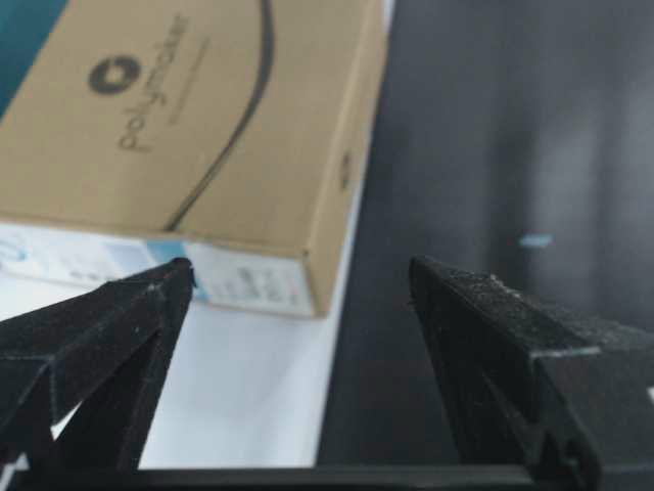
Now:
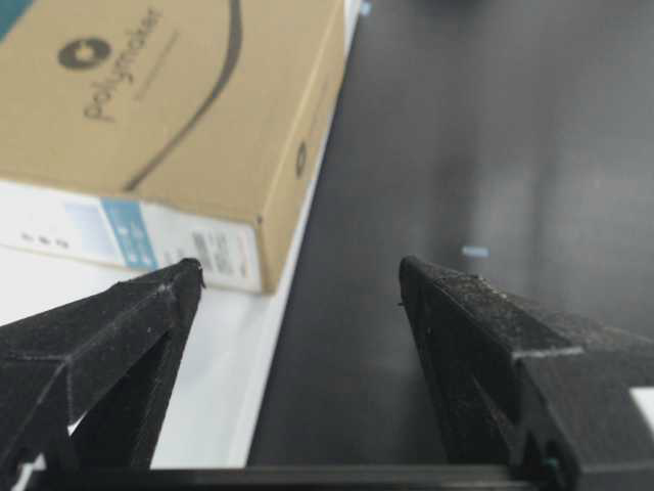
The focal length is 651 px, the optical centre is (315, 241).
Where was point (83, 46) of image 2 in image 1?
[112, 66]
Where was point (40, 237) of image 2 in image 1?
[89, 274]
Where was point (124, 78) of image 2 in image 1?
[156, 100]
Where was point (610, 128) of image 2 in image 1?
out of view
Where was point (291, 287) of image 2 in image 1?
[345, 302]
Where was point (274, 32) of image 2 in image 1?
[308, 30]
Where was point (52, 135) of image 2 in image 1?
[89, 172]
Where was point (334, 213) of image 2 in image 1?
[385, 215]
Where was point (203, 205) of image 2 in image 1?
[247, 241]
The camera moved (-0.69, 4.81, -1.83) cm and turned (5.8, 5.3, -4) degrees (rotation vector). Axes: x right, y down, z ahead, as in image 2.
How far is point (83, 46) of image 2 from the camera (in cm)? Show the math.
In image 1: (112, 66)
Lens distortion: small
Without the rotation = (112, 66) rotated by (-5.8, -5.3, 4) degrees = (60, 115)
Shift in y = 115 − 46 = 69 px
Pixels from centre = 115 − 241 = -126 px
Depth = (focal length × move down − pixels from centre × move ahead) ÷ shift = (651 × 4.81 − (-126) × (-1.83)) ÷ 69 = (3131.31 − 230.58) ÷ 69 = 2900.73 ÷ 69 = 42.0 cm
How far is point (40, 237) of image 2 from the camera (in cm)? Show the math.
In image 1: (89, 274)
Lens distortion: small
Without the rotation = (89, 274) rotated by (-5.8, -5.3, 4) degrees = (12, 324)
Shift in y = 324 − 237 = 87 px
Pixels from centre = 324 − 241 = 83 px
Depth = (focal length × move down − pixels from centre × move ahead) ÷ shift = (651 × 4.81 − 83 × (-1.83)) ÷ 87 = (3131.31 − (-151.89)) ÷ 87 = 3283.2 ÷ 87 = 37.7 cm
